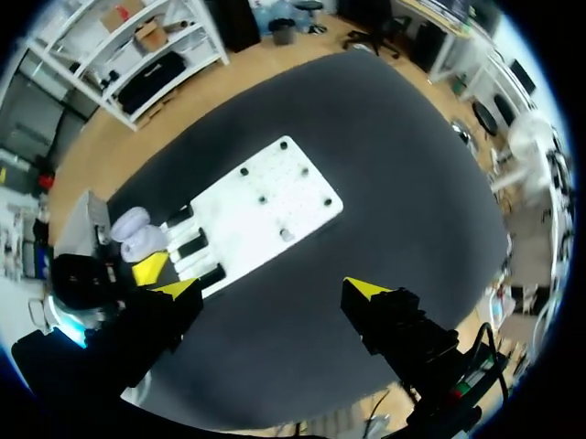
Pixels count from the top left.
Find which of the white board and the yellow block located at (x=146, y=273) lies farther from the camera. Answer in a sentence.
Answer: Between the white board and the yellow block located at (x=146, y=273), the greater distance from the camera belongs to the white board.
